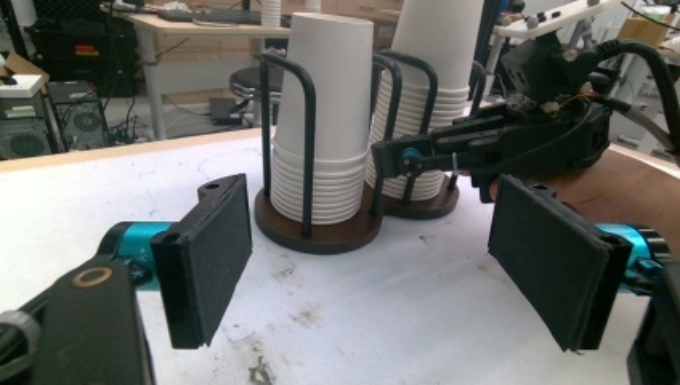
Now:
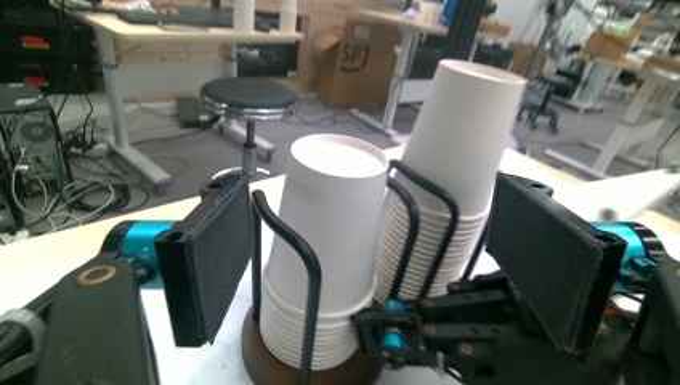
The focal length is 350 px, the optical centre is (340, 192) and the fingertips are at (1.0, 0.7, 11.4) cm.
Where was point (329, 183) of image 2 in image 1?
[325, 29]
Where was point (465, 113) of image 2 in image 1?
out of view
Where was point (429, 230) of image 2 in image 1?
[412, 104]
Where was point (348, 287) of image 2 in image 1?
[347, 129]
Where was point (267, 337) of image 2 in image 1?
[275, 200]
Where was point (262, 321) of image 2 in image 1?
[272, 190]
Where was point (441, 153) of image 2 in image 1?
[422, 28]
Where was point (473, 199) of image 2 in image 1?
[452, 72]
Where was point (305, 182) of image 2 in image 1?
[305, 30]
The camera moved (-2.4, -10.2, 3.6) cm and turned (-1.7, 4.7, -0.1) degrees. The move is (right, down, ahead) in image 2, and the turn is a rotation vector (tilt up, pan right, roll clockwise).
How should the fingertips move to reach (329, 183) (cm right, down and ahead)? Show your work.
Same point in image 1: (325, 29)
Lens distortion: small
Without the rotation = (325, 29) rotated by (1.7, -4.7, 0.1) degrees = (296, 15)
Shift in y = 15 - 183 = -168 px
Pixels from centre = 15 - 192 = -177 px
Depth = (focal length * move down - pixels from centre * move ahead) / shift = (350 * (-10.2) - (-177) * 3.6) / (-168) = (-3570 - (-637.2)) / (-168) = -2932.8 / (-168) = 17.5 cm
Right of the camera = (x - centre x) * depth / focal length = (329 - 340) * 17.5 / 350 = -0.6 cm
Down from the camera = (y - centre y) * depth / focal length = (183 - 192) * 17.5 / 350 = -0.5 cm
From the fingertips = (right, down, depth) - fingertips = (-0.6, -0.5, 17.5) - (1.0, 0.7, 11.4) = (-1.6, -1.2, 6.1) cm
Between the fingers? no
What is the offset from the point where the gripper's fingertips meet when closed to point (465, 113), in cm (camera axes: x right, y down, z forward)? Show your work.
Same point in image 1: out of view, so can't triangulate
Depth ≈ 20.5 cm
Right of the camera = (x - centre x) * depth / focal length = (465 - 340) * 20.5 / 350 = 7.3 cm
Down from the camera = (y - centre y) * depth / focal length = (113 - 192) * 20.5 / 350 = -4.6 cm
From the fingertips = (right, down, depth) - fingertips = (7.3, -4.6, 20.5) - (1.0, 0.7, 11.4) = (6.3, -5.3, 9.1) cm
Between the fingers? no
